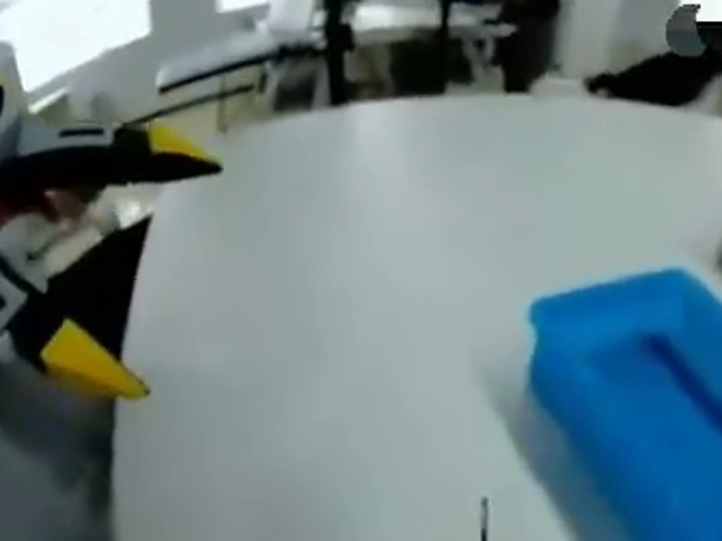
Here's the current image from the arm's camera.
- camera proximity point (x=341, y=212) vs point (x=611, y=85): point (x=341, y=212)
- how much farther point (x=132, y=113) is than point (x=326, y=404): 356.0cm
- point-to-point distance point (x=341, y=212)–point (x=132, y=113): 432.5cm
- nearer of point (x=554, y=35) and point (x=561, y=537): point (x=561, y=537)
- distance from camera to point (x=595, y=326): 24.1cm
